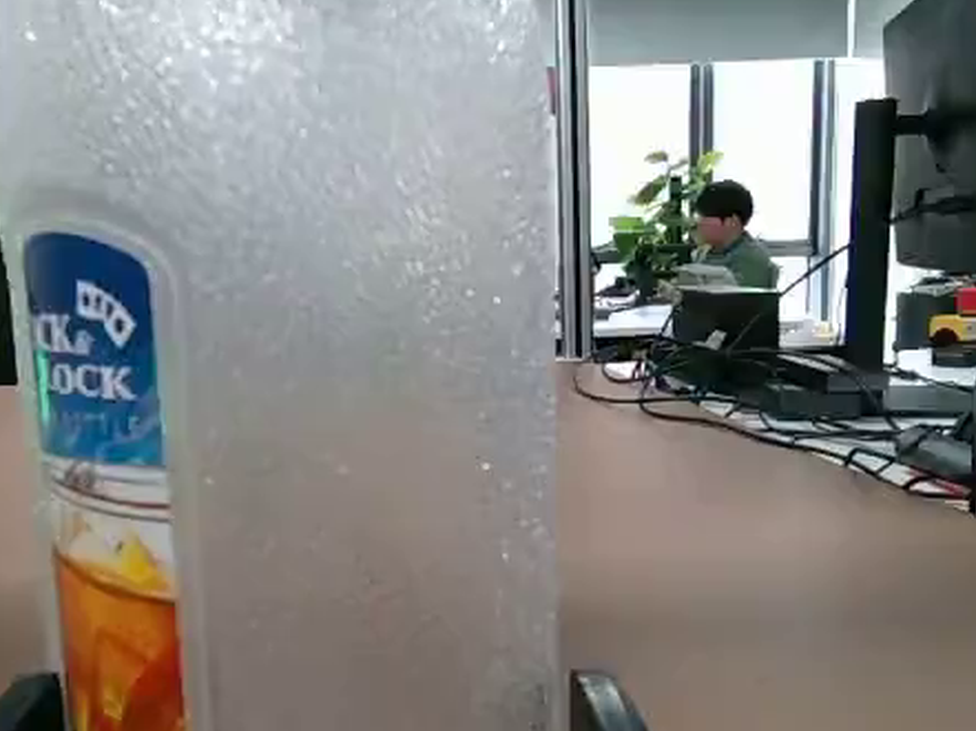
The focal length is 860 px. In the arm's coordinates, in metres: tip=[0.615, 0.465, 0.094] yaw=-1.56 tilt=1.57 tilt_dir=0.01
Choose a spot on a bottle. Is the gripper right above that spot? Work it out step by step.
Bottle: at (348, 399)
Going straight down, the gripper lands: below the image
Error right in the image: about 0.007 m
Error up in the image: about -0.034 m (as if seen from straight overhead; perspective puts the point's pixel above the landing spot)
Image right, in the arm's axes = (cos(yaw), sin(yaw)) = (cos(-1.56), sin(-1.56)) = (0.011, -1.000)
Image up, in the arm's axes = (-sin(yaw), cos(yaw)) = (1.000, 0.011)
Move = error right * image right + error up * image up = 0.007 * (0.011, -1.000) + (-0.034) * (1.000, 0.011) = (-0.034, -0.007) m
New position = tip + move = (0.615, 0.465) + (-0.034, -0.007) = (0.581, 0.458) m
Length of the move = sqrt((-0.034)^2 + (-0.007)^2) = 0.035 m
Lined up (within 0.02 m)? 0.035 >= 0.02, so no
